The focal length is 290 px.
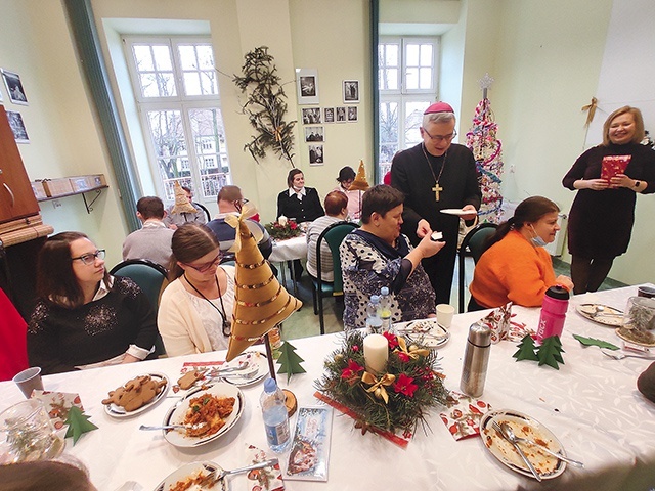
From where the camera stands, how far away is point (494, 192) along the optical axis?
4180mm

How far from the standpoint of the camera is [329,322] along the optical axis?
281 cm

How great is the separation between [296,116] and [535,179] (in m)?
3.49

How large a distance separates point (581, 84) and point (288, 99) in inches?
140

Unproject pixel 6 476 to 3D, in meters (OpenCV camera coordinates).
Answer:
(-0.44, 0.32, 0.41)

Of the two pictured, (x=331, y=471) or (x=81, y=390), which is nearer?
(x=331, y=471)

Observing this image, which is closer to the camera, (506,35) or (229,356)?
(229,356)

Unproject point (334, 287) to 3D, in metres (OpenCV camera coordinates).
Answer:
(0.06, 0.35, 2.43)

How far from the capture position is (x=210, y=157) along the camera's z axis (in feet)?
15.5

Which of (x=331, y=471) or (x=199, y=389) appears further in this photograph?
(x=199, y=389)

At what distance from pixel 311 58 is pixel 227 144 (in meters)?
1.72

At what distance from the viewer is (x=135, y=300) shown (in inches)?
56.8

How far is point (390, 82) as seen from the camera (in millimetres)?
4953

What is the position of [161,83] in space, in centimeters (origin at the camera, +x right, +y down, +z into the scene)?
(-249, -242, 438)

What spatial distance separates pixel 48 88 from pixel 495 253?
5029 mm

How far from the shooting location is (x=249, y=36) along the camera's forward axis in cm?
383

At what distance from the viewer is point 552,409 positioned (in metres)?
0.87

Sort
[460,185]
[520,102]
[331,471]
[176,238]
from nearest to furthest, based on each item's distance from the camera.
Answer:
1. [331,471]
2. [176,238]
3. [460,185]
4. [520,102]

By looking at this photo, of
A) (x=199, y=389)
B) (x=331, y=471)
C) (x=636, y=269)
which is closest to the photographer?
(x=331, y=471)

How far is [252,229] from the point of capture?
0.78 meters

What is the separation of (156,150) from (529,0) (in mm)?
5641

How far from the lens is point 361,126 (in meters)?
4.55

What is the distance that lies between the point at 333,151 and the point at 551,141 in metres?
2.93
